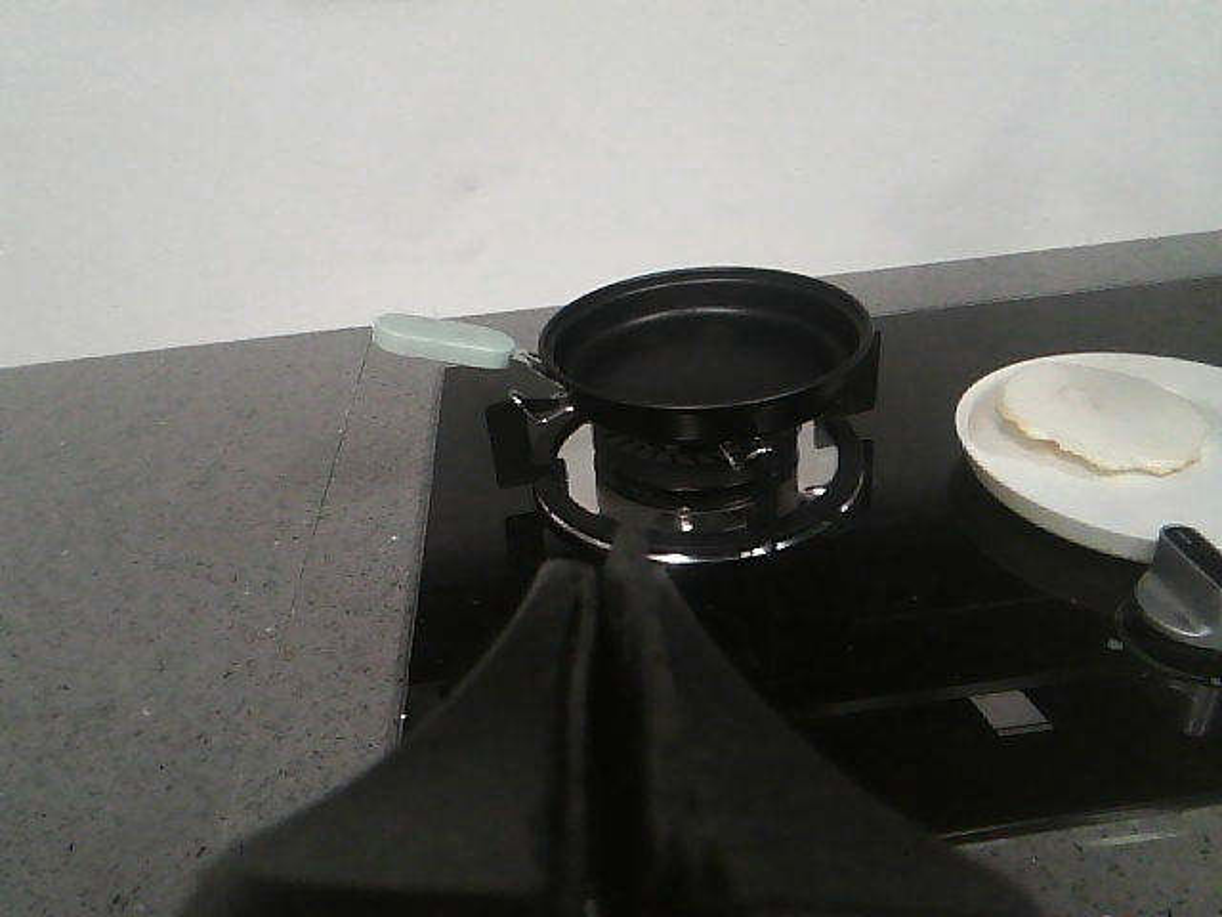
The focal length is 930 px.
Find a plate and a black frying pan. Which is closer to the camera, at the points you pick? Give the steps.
Plate: pixel (1114, 514), depth ≈ 44.6 cm
Black frying pan: pixel (697, 354), depth ≈ 51.4 cm
Depths: 44.6 < 51.4
Answer: plate
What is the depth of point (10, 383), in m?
0.700
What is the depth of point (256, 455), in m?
0.576
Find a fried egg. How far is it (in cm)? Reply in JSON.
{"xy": [1110, 419], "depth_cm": 48.9}
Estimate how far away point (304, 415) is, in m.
0.619
